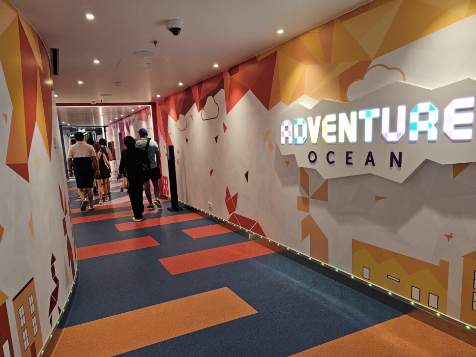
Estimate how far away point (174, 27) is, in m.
3.193
